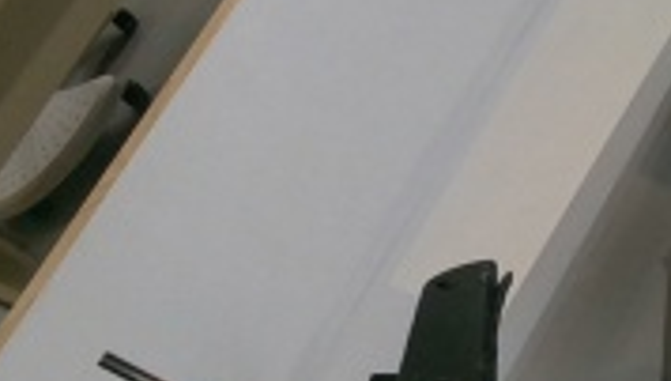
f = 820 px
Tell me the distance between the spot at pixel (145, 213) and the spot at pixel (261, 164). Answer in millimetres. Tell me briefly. They're about 82 mm apart.
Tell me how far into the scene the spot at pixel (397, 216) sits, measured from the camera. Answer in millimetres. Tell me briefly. The spot at pixel (397, 216) sits about 321 mm away.
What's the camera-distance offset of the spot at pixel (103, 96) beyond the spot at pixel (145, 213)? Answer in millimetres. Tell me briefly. Roughly 1465 mm farther from the camera.
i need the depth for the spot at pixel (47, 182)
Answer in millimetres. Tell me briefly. It's about 1910 mm away.
